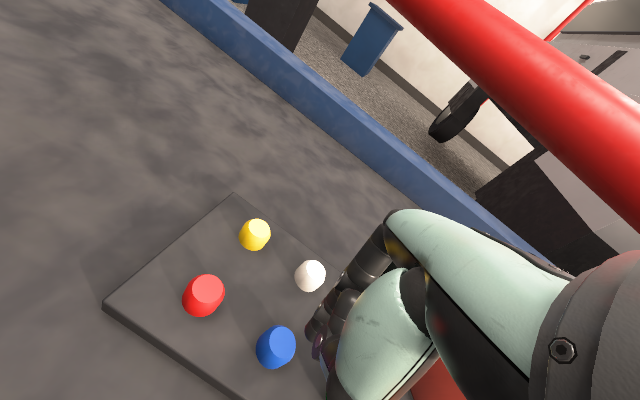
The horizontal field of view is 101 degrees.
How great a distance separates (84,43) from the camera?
31.5cm

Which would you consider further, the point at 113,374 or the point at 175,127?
the point at 175,127

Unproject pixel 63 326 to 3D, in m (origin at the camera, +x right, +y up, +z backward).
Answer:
(-0.152, -0.075, -0.158)

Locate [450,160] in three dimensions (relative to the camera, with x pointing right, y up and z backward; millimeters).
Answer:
(2091, 633, -4269)

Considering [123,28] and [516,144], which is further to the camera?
[516,144]

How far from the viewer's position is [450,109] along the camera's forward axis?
3.33 meters

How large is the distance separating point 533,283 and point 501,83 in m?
0.91

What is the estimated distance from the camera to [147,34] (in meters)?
0.40

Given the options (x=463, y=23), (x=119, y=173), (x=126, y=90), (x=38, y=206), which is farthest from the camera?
(x=463, y=23)

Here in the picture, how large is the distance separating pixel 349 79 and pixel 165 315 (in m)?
4.39

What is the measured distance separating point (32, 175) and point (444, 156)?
4632mm

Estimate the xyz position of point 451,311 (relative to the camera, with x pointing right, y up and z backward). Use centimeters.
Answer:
(3.2, -2.7, -6.5)

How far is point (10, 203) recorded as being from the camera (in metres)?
0.18

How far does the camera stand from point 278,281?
9.27 inches

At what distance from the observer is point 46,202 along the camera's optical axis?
193 mm

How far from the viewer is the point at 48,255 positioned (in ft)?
0.57

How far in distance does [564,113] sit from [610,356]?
848 mm

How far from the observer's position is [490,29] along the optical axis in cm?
77.6

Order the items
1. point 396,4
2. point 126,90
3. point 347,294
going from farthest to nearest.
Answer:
point 396,4 → point 126,90 → point 347,294

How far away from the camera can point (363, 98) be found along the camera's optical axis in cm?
384.4

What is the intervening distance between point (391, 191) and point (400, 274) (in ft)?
1.41

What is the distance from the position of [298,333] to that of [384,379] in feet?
0.48

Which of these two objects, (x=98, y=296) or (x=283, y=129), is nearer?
(x=98, y=296)
